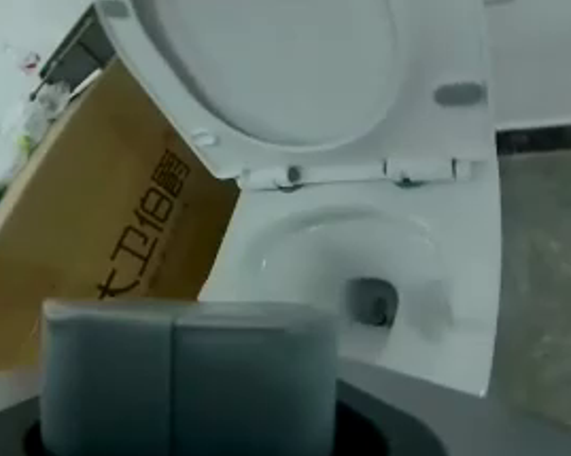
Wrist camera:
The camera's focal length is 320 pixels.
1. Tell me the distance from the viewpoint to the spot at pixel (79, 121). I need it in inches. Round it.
About 17 in
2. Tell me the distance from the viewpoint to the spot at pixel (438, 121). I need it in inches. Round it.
About 11 in
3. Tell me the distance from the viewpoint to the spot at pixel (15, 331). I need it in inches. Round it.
About 14 in
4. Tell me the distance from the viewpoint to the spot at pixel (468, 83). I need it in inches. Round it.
About 9 in
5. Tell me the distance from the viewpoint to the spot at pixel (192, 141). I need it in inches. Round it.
About 16 in
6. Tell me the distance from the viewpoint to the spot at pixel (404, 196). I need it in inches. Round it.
About 15 in
